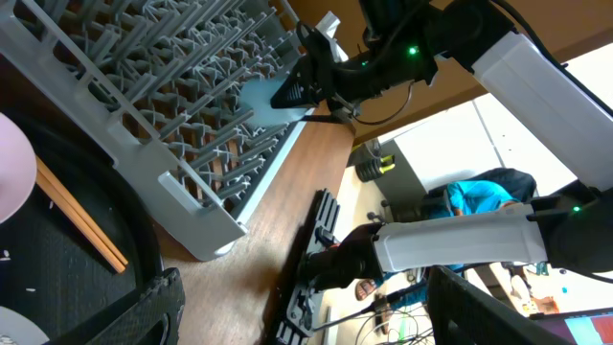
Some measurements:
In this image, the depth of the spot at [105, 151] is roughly 0.350 metres.
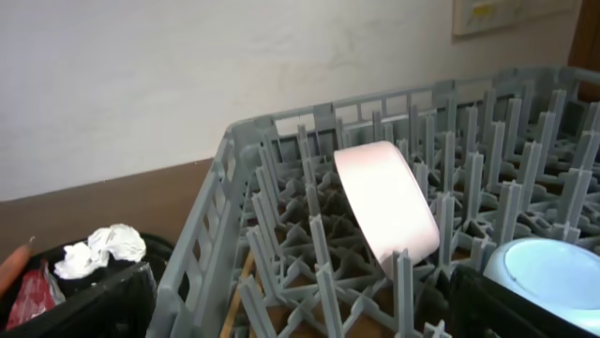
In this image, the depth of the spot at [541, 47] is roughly 0.583 metres.
